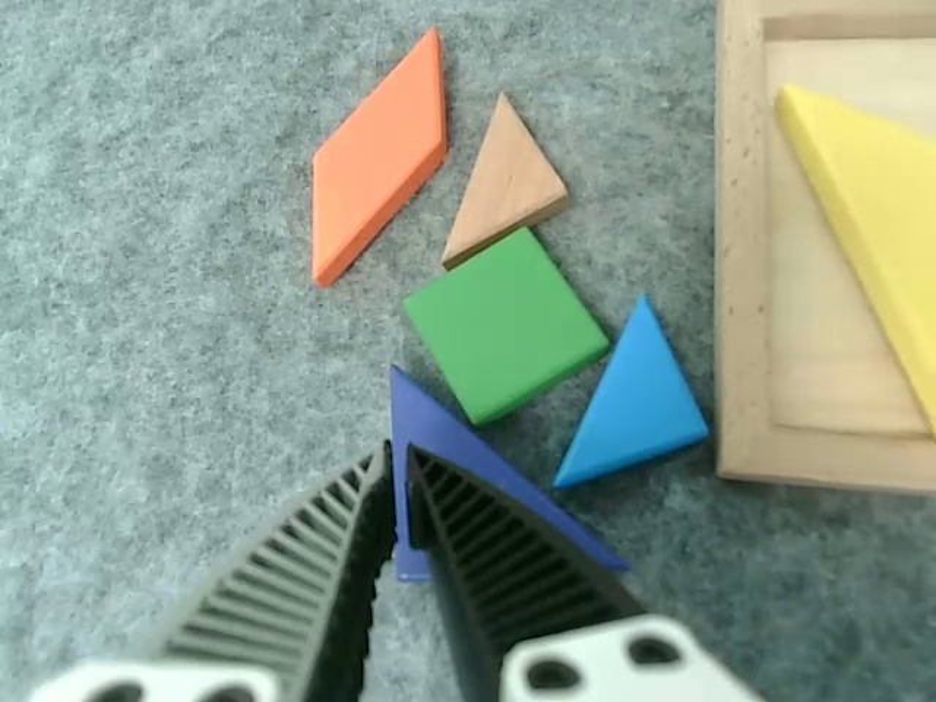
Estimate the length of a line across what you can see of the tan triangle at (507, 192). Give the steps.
True size ≈ 2.4 cm
Edge pixels: (470, 179), (561, 211)
Apparent size = √((561 - 470)² + (211 - 179)²) = 96 px
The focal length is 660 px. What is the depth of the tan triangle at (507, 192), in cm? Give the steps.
Depth = focal length · true size / apparent size = 660 · 2.4 / 96 = 16.5 cm
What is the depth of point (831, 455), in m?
0.134
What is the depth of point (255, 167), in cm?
18.2
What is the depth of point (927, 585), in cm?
13.6
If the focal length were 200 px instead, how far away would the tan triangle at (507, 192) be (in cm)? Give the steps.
Depth = focal length · true size / apparent size = 200 · 2.4 / 96 = 5.0 cm
